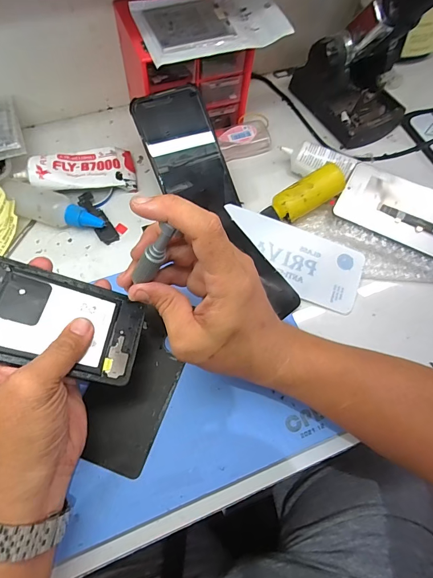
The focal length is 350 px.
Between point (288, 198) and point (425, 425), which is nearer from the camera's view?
point (425, 425)

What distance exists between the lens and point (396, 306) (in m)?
0.378

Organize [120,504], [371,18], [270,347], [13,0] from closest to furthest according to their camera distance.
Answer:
[270,347], [120,504], [13,0], [371,18]

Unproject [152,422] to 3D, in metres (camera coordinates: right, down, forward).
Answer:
(-0.056, 0.117, 0.309)

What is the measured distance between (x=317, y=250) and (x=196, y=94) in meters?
0.212

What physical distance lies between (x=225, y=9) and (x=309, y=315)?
1.111 ft

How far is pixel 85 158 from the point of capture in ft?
1.376

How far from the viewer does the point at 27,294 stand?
0.267 metres

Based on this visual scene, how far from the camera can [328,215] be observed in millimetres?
407

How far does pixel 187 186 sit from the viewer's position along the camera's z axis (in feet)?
1.266

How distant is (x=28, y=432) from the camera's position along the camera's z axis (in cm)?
21.0

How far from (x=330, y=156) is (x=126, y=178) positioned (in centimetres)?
24.0

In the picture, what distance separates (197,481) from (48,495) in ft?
0.377

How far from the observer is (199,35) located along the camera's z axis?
35.1 centimetres

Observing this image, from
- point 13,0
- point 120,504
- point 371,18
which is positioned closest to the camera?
point 120,504

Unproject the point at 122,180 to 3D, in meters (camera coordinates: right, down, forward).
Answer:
(-0.109, -0.127, 0.410)

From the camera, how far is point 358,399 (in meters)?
0.265

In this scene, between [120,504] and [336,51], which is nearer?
[120,504]

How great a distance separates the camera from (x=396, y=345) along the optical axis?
1.184 ft

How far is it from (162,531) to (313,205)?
34.3 cm

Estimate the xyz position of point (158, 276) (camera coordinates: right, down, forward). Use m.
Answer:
(-0.047, -0.010, 0.286)

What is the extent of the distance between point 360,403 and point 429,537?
1.074ft

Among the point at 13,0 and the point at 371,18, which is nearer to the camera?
the point at 13,0
